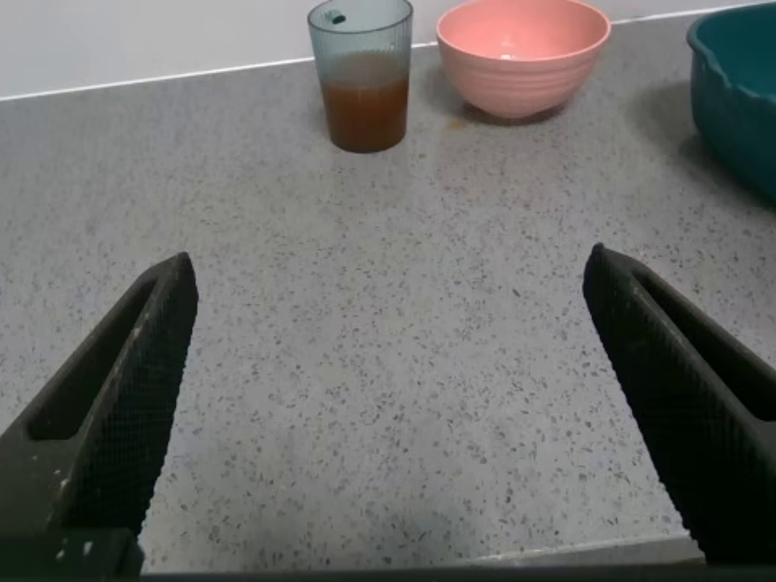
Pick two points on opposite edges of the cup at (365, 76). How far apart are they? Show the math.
Real span ≈ 7.3 cm
Edge pixels: (319, 76), (408, 76)
Span in pixels = 408 - 319 = 89 px
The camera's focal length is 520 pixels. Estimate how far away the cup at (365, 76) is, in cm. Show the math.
Depth = focal length × real span / span in pixels = 520 × 7.3 / 89 = 42.7 cm
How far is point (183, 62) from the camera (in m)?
0.61
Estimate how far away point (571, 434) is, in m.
0.27
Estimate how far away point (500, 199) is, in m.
0.41
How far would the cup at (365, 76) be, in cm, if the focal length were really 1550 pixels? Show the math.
Depth = focal length × real span / span in pixels = 1550 × 7.3 / 89 = 127.1 cm
